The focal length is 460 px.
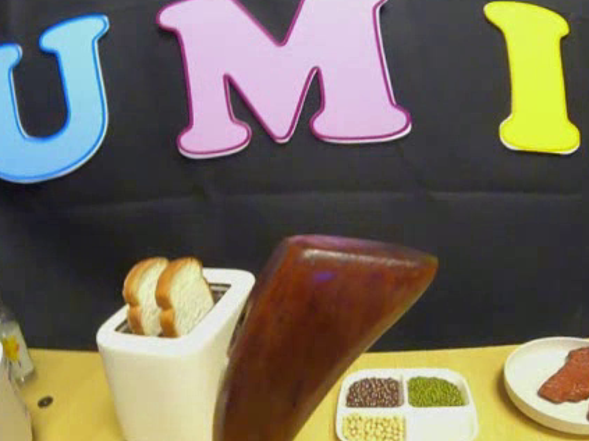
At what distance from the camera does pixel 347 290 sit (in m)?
0.085

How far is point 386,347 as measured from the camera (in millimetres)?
738

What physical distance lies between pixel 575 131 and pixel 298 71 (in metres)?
0.473

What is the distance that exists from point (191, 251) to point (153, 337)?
353 mm

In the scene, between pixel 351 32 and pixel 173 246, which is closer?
pixel 351 32

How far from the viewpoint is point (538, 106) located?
0.636 metres

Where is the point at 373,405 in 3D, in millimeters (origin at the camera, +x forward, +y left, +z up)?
(465, -97, -233)

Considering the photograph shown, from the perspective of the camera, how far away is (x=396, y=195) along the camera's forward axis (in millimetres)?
687

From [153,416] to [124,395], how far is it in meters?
0.038

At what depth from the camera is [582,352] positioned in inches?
19.24

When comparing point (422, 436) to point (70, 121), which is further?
point (70, 121)

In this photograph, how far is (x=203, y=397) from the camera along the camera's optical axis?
38.3 cm

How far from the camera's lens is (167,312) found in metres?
0.407

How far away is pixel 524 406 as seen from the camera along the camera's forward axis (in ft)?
1.352

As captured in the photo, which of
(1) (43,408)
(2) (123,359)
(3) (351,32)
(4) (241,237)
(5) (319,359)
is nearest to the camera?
(5) (319,359)

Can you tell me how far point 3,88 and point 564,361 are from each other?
0.990 meters

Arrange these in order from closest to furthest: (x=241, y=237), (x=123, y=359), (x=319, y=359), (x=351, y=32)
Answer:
1. (x=319, y=359)
2. (x=123, y=359)
3. (x=351, y=32)
4. (x=241, y=237)

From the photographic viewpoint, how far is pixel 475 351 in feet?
1.885

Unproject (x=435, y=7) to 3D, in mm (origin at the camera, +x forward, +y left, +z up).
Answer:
(609, -232, 387)

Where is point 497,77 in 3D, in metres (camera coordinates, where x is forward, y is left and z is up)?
(0.630, -0.329, 0.268)

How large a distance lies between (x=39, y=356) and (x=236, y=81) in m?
0.615

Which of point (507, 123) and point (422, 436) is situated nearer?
point (422, 436)

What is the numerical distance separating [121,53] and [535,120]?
2.204 ft
